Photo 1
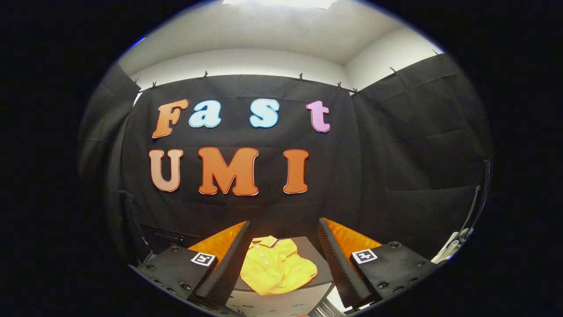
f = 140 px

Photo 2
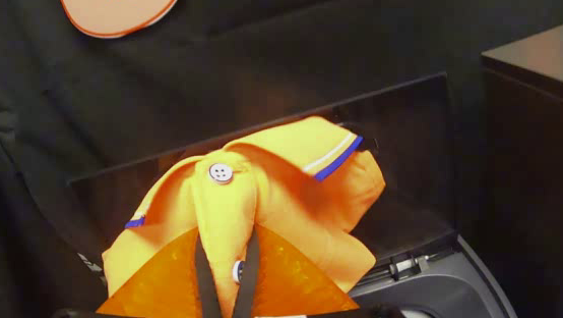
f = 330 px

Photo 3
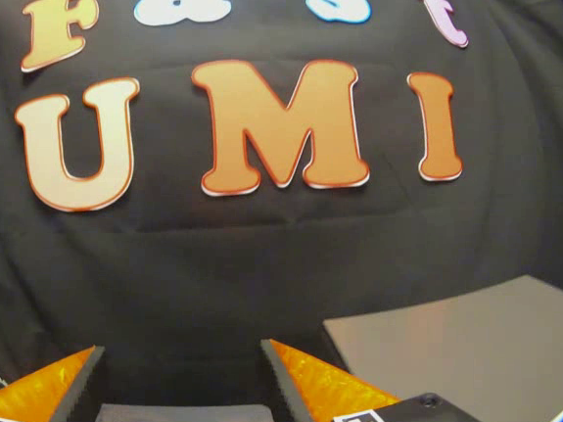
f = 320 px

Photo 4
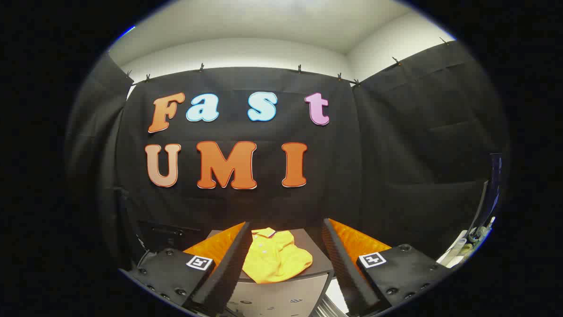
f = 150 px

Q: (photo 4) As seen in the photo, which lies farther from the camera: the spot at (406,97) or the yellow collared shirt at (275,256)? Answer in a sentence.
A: From the camera's viewpoint, the farther of the spot at (406,97) and the yellow collared shirt at (275,256) is the spot at (406,97).
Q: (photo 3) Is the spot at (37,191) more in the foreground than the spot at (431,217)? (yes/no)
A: Yes.
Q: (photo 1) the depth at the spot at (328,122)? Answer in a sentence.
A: The camera is separated from the spot at (328,122) by 1097 millimeters.
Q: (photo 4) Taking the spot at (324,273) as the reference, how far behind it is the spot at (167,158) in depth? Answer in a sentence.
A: The spot at (167,158) sits deeper in the scene than the spot at (324,273), by 567 millimeters.
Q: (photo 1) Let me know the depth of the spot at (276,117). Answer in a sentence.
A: By my estimate, the spot at (276,117) is 1002 millimeters from the camera.
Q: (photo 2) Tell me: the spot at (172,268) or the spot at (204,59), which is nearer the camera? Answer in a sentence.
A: Looking at the spot at (172,268) and the spot at (204,59), what sits nearer the lens is the spot at (172,268).
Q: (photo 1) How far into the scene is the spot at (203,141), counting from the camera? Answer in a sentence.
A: The camera sees the spot at (203,141) at a depth of 852 millimeters.
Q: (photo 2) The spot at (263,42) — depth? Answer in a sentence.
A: The estimated depth of the spot at (263,42) from the camera is 570 millimeters.
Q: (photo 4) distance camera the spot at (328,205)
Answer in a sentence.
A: The estimated depth of the spot at (328,205) from the camera is 1020 millimeters.
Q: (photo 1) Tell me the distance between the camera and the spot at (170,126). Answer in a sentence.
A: The camera depth at the spot at (170,126) is 812 millimeters.
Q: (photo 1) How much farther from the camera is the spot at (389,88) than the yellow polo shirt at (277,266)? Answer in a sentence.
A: Seen from the camera, the spot at (389,88) lies further off than the yellow polo shirt at (277,266) by about 488 millimeters.
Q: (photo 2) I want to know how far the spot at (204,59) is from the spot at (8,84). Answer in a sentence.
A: The actual distance between the spot at (204,59) and the spot at (8,84) is close to 470 millimeters.
